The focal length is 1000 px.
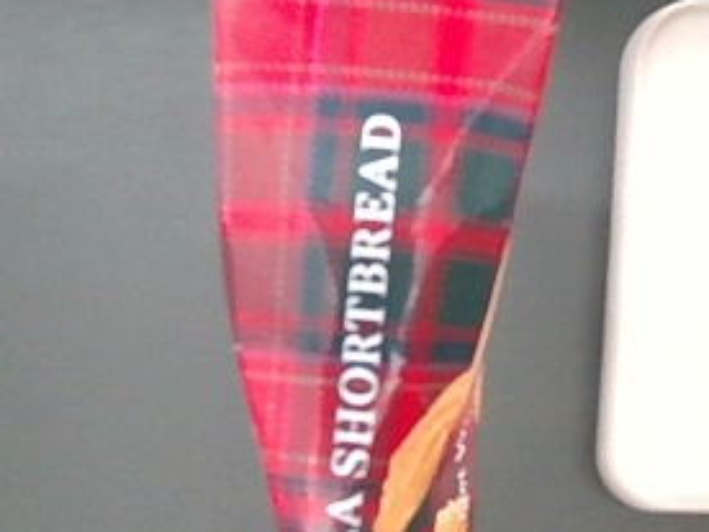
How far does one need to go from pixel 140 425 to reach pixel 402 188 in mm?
462

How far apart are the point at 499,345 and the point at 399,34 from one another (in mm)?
423

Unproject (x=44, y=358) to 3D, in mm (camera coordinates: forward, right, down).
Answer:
(550, -167, 51)

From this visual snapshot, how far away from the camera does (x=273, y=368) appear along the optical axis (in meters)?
0.119

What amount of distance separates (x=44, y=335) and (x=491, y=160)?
18.53 inches

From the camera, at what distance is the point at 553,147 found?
51.0cm

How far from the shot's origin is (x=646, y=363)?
0.516 metres

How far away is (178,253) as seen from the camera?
1.756 ft

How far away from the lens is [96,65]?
525 mm

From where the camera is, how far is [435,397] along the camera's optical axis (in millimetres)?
119

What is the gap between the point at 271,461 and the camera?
120mm

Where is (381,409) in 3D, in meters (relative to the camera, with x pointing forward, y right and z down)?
(0.118, 0.003, 0.017)

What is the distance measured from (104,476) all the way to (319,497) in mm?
468

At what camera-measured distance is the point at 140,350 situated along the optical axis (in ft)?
1.787

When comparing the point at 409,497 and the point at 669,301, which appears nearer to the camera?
the point at 409,497

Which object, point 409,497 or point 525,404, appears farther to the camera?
point 525,404

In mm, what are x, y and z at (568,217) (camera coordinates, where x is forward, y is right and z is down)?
(513, 112, -25)

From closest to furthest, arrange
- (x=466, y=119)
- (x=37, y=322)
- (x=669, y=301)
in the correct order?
1. (x=466, y=119)
2. (x=669, y=301)
3. (x=37, y=322)

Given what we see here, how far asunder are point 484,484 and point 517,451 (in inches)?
1.04

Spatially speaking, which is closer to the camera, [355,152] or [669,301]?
[355,152]

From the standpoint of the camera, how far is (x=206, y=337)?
1.774 ft

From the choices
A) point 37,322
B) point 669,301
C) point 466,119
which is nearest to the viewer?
point 466,119

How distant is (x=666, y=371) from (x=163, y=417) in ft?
0.896
